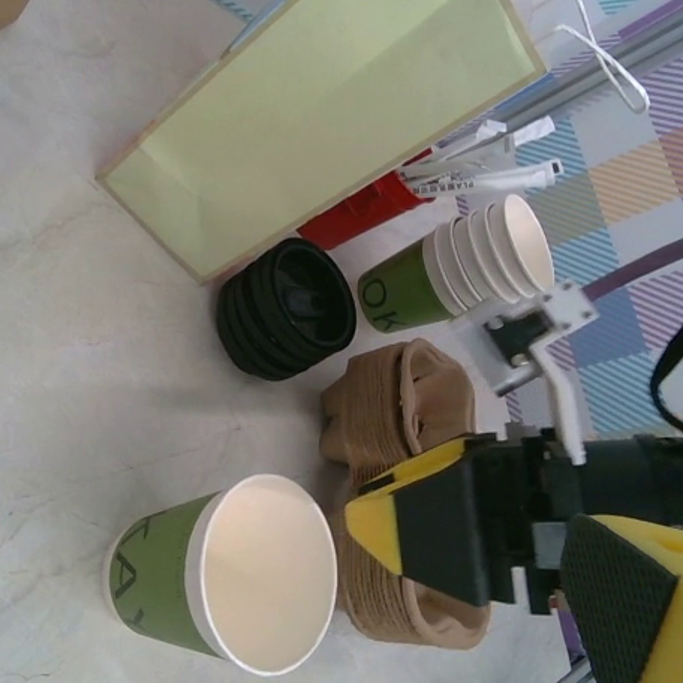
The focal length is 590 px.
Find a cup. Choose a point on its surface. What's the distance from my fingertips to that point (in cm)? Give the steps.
Where the fingertips would meet: pixel (273, 548), depth ≈ 9.3 cm
Cup: pixel (262, 607), depth ≈ 30.1 cm
Ahead = object depth - fingertip depth = 30.1 - 9.3 = 20.8 cm
Right of the fingertips ≈ -0.4 cm
Down from the fingertips ≈ 11.0 cm
Total distance = sqrt(ahead^2 + right^2 + down^2) = sqrt(20.8^2 + (-0.4)^2 + 11.0^2) = 23.5 cm
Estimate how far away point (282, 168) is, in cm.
35.2
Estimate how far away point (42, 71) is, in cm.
40.6
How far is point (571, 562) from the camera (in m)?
0.09
